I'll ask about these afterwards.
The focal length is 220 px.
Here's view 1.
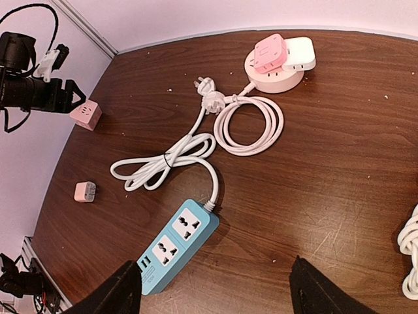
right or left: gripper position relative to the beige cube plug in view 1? right
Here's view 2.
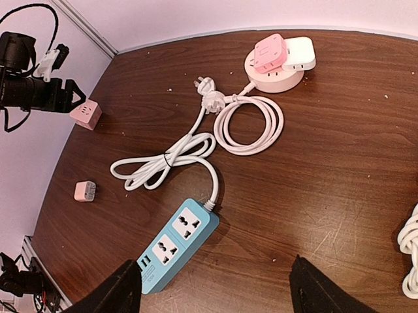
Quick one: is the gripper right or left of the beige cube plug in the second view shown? right
